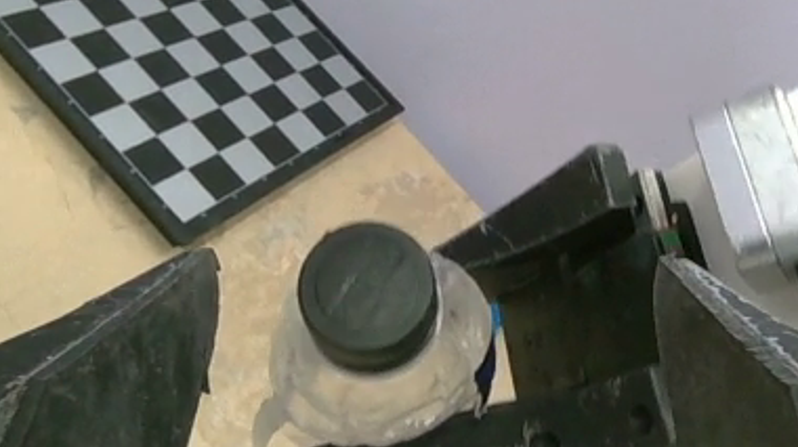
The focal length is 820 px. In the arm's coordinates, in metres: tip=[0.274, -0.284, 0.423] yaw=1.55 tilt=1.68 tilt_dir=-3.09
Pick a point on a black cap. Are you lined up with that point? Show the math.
Black cap: pixel (366, 294)
Spot straight below the gripper: (347, 359)
Offset right in the picture ≈ 0.000 m
Offset up in the picture ≈ 0.013 m
Picture right, in the arm's axes = (cos(yaw), sin(yaw)) = (cos(1.55), sin(1.55)) = (0.021, 1.000)
Picture up, in the arm's axes = (-sin(yaw), cos(yaw)) = (-1.000, 0.021)
Move = offset right × picture right + offset up × picture up = 0.000 × (0.021, 1.000) + 0.013 × (-1.000, 0.021) = (-0.013, 0.000) m
Target = tip + move = (0.274, -0.284) + (-0.013, 0.000) = (0.261, -0.284) m
Length of the move = √((-0.013)² + 0.000²) = 0.013 m
Lined up (within 0.02 m)? 0.013 < 0.02, so yes
